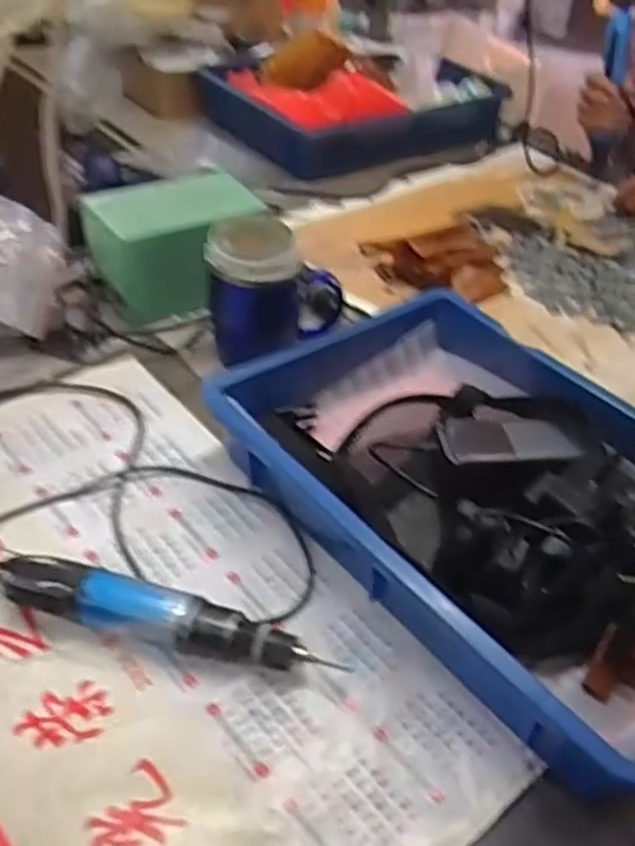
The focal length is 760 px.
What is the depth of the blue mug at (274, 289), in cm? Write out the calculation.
Opposite edges: (249, 214), (284, 349)
Real span ~ 13.3 cm
Span in the image = sqrt((284 - 249)**2 + (349 - 214)**2) = 139 px
Depth = focal length * real span / span in the image = 760 * 13.3 / 139 = 72.7 cm
